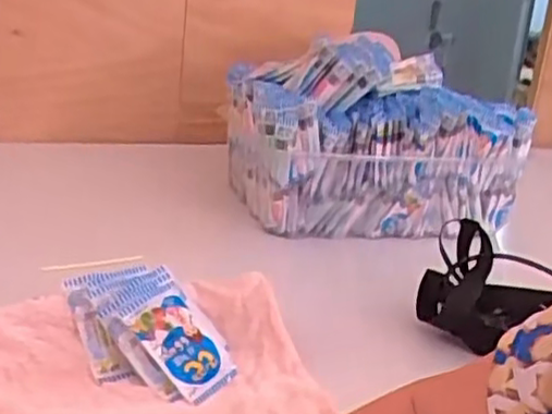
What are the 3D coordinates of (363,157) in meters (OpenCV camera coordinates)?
(0.116, -0.066, 0.986)

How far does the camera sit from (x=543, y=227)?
174.8cm

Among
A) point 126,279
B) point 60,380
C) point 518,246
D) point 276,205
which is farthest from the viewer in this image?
point 518,246

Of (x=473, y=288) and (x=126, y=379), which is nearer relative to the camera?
(x=126, y=379)

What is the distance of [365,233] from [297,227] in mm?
107

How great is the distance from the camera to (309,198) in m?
1.000

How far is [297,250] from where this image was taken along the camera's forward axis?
1.015 meters

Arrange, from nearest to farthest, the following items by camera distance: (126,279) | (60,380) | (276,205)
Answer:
(60,380) < (126,279) < (276,205)

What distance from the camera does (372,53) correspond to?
1.016 meters

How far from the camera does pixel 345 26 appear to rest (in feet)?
6.923

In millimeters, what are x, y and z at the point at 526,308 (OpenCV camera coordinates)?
(255, 104, 752)

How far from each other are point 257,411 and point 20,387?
0.191 metres

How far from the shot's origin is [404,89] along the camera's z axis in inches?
40.90

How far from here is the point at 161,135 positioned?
156.8cm

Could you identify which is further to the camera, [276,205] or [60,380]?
[276,205]

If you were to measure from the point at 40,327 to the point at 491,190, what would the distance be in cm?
67.8

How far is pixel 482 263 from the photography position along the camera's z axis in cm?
75.0

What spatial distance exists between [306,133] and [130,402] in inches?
18.23

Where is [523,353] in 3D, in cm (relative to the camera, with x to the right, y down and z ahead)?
(10.6, 6.3, 31.6)

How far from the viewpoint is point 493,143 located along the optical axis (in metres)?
1.020

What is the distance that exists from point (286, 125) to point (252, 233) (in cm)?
17.5

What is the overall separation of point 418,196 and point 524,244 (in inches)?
31.64
